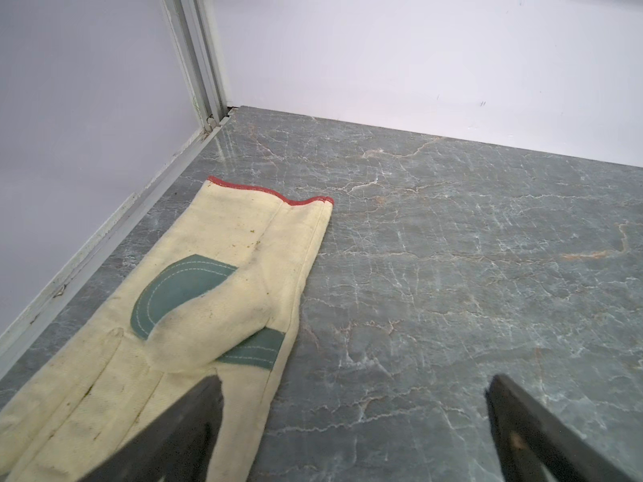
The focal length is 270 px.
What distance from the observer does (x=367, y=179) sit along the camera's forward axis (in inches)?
12.30

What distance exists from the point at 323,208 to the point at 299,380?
0.451ft

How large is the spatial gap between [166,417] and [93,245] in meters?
0.299

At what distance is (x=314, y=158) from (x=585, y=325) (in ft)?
1.007

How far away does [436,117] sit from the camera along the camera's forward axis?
1.249 ft

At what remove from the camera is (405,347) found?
7.55 inches

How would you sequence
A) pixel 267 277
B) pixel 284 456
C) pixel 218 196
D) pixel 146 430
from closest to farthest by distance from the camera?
1. pixel 146 430
2. pixel 284 456
3. pixel 267 277
4. pixel 218 196

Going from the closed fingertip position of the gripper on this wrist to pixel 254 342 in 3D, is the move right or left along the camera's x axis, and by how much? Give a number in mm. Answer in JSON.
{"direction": "left", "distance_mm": 53}

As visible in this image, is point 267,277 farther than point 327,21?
No

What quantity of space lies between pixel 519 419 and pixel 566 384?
154mm

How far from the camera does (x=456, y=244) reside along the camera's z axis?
0.251m

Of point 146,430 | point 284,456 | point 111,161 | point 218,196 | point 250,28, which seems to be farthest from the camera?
point 250,28

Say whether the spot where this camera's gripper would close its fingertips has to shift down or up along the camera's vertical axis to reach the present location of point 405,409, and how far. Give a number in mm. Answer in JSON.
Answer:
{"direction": "down", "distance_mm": 50}

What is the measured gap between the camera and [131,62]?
0.320 metres

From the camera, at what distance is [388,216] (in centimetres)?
27.5

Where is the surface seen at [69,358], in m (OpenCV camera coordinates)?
(-0.149, 0.066, 0.180)

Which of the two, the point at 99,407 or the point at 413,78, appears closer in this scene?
the point at 99,407

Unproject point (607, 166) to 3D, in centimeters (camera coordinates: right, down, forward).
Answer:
(40.5, -9.9, 34.1)

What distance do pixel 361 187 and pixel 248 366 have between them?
20.5cm

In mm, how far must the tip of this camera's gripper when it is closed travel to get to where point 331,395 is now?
90

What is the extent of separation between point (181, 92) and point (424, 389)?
0.445m

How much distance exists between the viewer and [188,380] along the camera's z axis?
0.559 ft

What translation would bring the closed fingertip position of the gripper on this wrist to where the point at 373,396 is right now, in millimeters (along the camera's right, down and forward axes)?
(23, 44, 78)

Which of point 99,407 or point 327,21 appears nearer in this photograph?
point 99,407

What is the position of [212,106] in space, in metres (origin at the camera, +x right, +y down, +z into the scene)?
(-0.161, -0.190, 0.427)

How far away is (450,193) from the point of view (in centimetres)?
29.9

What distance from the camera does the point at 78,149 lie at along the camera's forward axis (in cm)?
28.3
